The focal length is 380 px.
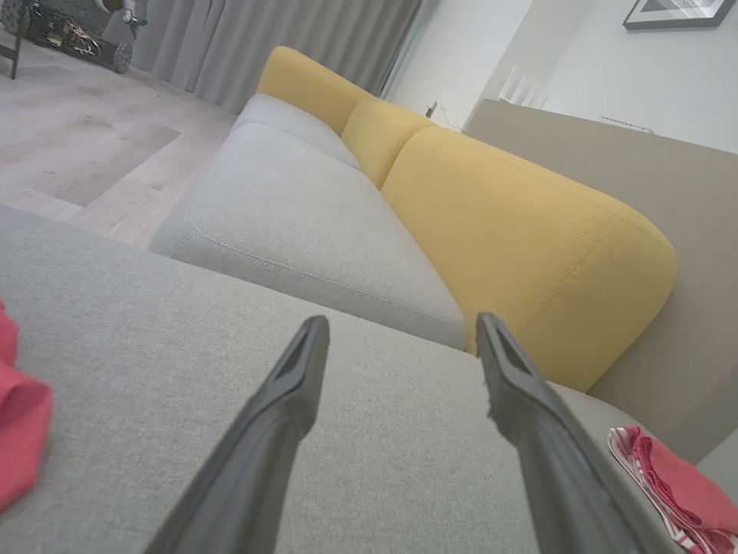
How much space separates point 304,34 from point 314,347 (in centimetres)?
374.5

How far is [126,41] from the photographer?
264.3 centimetres

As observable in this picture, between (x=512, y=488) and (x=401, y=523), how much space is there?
0.400 feet

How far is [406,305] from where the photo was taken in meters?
0.668

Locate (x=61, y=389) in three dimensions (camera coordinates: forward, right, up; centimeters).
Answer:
(21.7, -17.3, -6.4)

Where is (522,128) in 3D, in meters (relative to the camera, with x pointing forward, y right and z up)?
(1.422, 0.591, 0.574)

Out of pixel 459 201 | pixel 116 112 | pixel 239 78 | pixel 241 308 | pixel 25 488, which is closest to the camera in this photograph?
pixel 25 488

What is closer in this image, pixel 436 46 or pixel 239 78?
pixel 436 46

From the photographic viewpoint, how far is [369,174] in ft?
5.904

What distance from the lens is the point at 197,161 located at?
1855 mm

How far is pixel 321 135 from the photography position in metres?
1.997

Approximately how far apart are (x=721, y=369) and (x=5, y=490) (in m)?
0.935

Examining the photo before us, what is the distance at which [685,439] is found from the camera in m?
0.697

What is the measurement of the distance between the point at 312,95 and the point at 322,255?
2349mm

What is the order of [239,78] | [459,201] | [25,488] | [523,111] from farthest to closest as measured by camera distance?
[239,78]
[523,111]
[459,201]
[25,488]

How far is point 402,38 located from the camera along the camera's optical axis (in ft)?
10.934

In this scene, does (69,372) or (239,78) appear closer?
(69,372)

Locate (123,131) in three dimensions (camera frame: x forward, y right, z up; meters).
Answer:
(1.724, -1.069, 0.633)

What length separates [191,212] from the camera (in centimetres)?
59.8

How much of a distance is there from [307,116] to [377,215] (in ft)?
5.501

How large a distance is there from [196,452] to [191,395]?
0.143ft

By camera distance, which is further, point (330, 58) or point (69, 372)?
point (330, 58)

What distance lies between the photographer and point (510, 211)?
822mm
